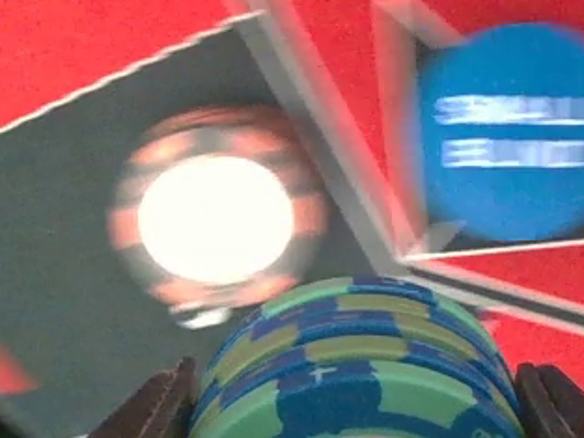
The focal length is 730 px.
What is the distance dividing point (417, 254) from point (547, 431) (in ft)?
0.307

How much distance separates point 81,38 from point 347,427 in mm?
119

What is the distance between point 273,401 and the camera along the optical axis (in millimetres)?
73

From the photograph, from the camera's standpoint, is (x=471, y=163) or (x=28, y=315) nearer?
(x=471, y=163)

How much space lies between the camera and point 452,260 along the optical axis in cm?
16.9

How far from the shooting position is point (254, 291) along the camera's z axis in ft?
0.517

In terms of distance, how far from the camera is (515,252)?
16.8 cm

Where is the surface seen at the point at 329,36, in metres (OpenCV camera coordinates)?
(0.008, -0.040, 0.157)

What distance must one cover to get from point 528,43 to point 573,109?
1.7 centimetres

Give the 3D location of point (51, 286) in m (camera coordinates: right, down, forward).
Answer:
(-0.057, 0.016, 0.179)

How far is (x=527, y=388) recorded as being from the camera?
8.7 centimetres

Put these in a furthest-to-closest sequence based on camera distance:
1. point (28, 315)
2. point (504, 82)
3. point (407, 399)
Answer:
point (28, 315) → point (504, 82) → point (407, 399)

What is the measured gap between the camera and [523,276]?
16.9cm

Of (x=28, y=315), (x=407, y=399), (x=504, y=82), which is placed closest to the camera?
(x=407, y=399)

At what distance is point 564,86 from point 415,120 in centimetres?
3.3

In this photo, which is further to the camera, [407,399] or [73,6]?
[73,6]

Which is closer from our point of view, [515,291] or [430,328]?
[430,328]

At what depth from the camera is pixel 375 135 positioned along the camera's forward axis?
0.532 ft

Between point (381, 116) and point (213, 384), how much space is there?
0.090m

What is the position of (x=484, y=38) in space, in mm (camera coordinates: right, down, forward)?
(41, -39, 152)

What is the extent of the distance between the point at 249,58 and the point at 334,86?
20 mm

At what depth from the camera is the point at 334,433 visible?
0.073 metres

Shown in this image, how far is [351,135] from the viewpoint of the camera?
6.40 inches
